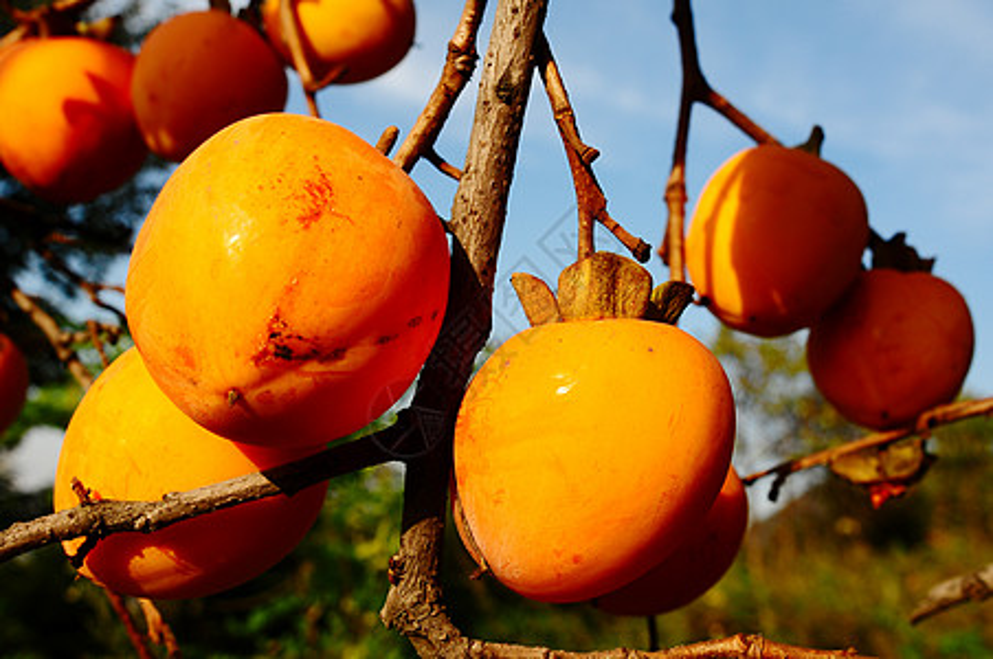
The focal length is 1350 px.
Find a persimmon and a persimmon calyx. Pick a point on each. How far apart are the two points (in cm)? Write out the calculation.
Persimmon: pixel (288, 282), depth ≈ 27.2 cm
Persimmon calyx: pixel (600, 293), depth ≈ 31.0 cm
Gap in the image plane ≈ 6.6 cm
Depth gap = 31.0 - 27.2 = 3.8 cm
Total distance = √(gap in the image plane² + depth gap²) = √(6.6² + 3.8²) = 7.6 cm
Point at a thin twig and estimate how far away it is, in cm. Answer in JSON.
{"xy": [581, 163], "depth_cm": 30.3}
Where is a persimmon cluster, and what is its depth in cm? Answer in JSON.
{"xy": [827, 286], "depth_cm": 47.7}
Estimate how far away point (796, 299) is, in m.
0.472
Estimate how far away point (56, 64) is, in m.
0.582
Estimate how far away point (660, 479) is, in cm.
28.1
